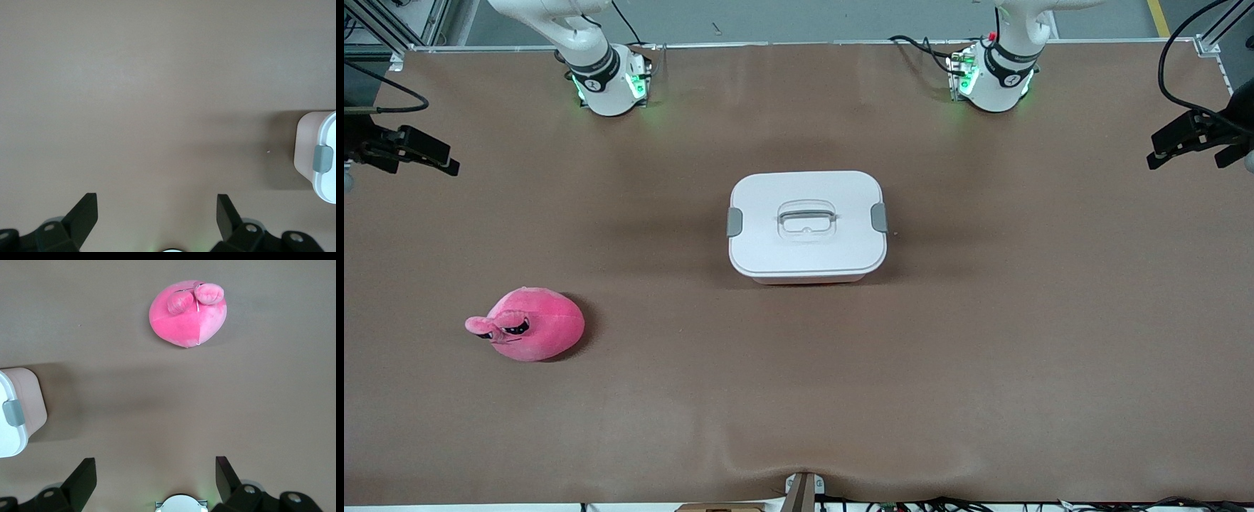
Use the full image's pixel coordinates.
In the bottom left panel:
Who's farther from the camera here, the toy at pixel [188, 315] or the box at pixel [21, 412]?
the box
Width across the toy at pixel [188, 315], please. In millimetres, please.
183 millimetres
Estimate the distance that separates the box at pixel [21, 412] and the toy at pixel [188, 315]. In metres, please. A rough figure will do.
0.47 metres
